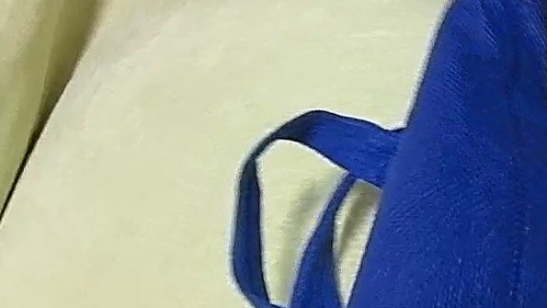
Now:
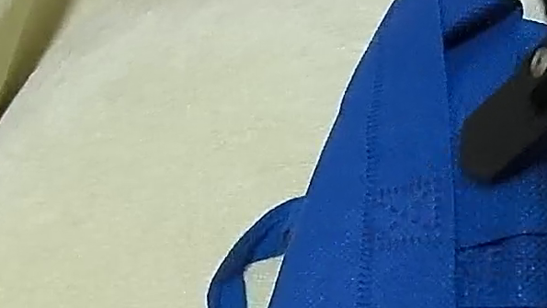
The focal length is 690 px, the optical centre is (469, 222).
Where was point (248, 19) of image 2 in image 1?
[271, 14]
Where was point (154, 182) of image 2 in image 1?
[197, 179]
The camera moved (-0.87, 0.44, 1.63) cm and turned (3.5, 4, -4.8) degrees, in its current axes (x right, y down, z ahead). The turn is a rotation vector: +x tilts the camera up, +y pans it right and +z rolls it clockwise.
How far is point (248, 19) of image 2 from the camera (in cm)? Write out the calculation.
Match in image 1: (271, 14)
Lens distortion: too large to triangulate
Estimated depth ≈ 34.2 cm
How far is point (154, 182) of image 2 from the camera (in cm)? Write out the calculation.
Match in image 1: (197, 179)
Lens distortion: too large to triangulate
Estimated depth ≈ 27.3 cm
